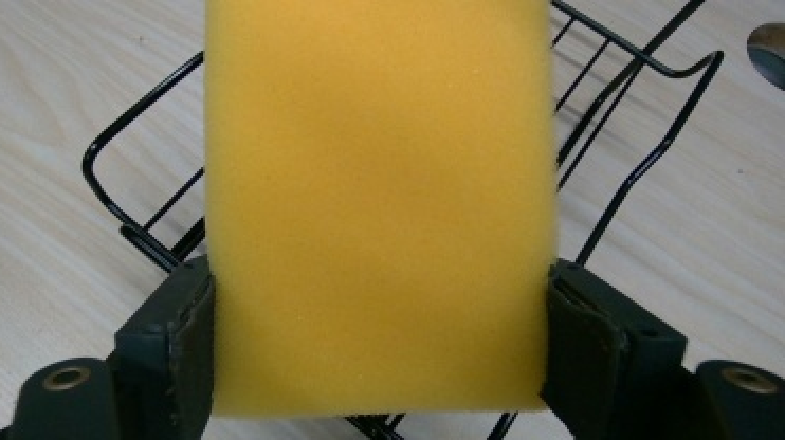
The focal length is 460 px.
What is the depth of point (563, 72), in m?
0.234
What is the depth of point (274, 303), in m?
0.090
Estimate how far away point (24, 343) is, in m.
0.176
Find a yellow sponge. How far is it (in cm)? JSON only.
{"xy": [381, 180], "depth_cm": 8.8}
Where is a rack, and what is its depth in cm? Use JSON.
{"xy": [637, 58], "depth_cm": 20.0}
